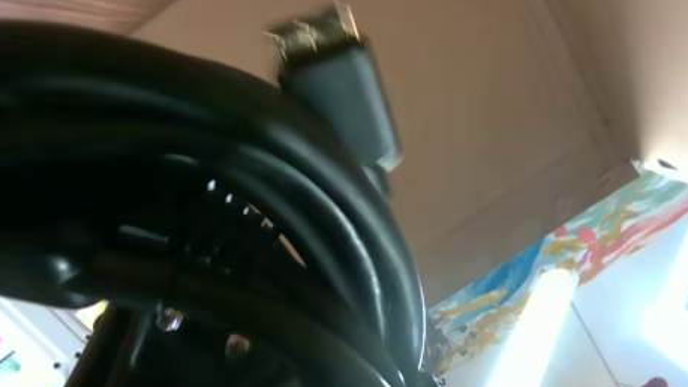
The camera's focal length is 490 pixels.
(1) what depth is the spot at pixel (496,341) at
In millimetres, please. Leave out the unit.
Solution: 2882
(2) The spot at pixel (639,45) — depth? In millimetres, please. Leave out the unit.
Solution: 675
(3) Depth check: which is nearer the camera, the spot at pixel (511,320) or the spot at pixel (333,177)?
Solution: spot at pixel (333,177)
(4) How far from the camera would you say the spot at pixel (90,132) is? In millimetres, please. Leave out the unit.
Solution: 75
(5) In this picture, how far from the camera is the spot at pixel (355,272)? In millimetres, please. Leave out the unit.
Solution: 84
(6) What's the camera's distance to the spot at pixel (543,260)? In millimetres, please. Leave out the unit.
Solution: 2851
